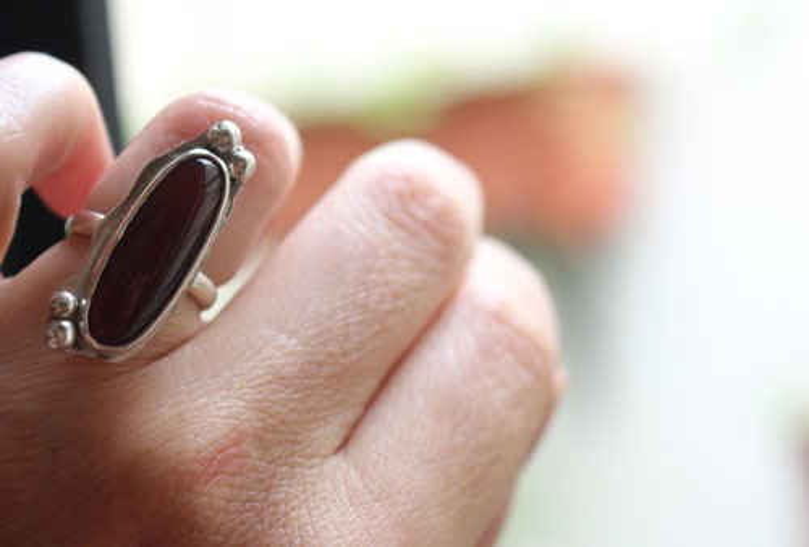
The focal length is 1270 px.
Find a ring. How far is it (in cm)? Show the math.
Pixel: (149, 248)
Opposite edges: (72, 350), (240, 130)
Size in pixels = √((240 - 72)² + (350 - 130)²) = 277 px
True size ≈ 3.2 cm
Depth = focal length · true size / size in pixels = 1270 · 3.2 / 277 = 14.7 cm
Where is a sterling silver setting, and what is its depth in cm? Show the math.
Pixel: (114, 230)
Opposite edges: (57, 348), (238, 128)
Size in pixels = √((238 - 57)² + (348 - 128)²) = 285 px
True size ≈ 3.3 cm
Depth = focal length · true size / size in pixels = 1270 · 3.3 / 285 = 14.7 cm
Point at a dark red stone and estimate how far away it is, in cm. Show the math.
Pixel: (156, 251)
Opposite edges: (101, 342), (211, 162)
Size in pixels = √((211 - 101)² + (342 - 162)²) = 211 px
True size ≈ 2.4 cm
Depth = focal length · true size / size in pixels = 1270 · 2.4 / 211 = 14.4 cm
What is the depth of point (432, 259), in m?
0.172
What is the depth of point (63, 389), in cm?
14.6
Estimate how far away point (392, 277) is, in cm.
16.7
